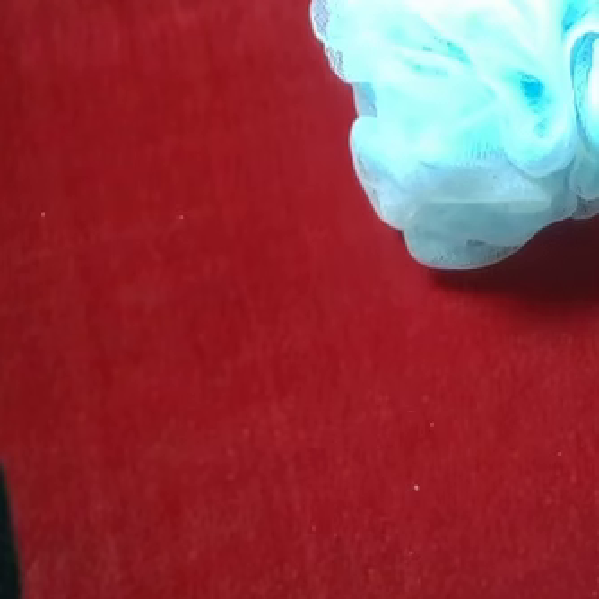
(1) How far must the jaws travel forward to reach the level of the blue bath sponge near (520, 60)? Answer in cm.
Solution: ~22.9 cm.
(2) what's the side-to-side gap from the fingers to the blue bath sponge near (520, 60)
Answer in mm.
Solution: Right by 26 mm.
